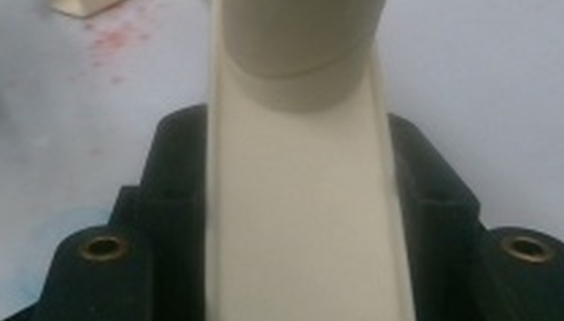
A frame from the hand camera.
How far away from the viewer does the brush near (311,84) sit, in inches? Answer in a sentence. I'd estimate 3.7 in.
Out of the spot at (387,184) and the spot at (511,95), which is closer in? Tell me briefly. The spot at (387,184), I think.
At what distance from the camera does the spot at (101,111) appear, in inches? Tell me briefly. Depth: 10.9 in.
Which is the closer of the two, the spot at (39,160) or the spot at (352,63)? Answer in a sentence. The closer one is the spot at (352,63).
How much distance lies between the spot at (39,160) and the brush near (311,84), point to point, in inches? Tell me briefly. Roughly 8.0 in.
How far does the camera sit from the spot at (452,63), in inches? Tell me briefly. Estimated at 10.7 in.
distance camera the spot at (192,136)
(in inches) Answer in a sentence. The depth is 3.8 in.
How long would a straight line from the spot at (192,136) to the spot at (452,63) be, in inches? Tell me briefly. Looks like 7.9 in.
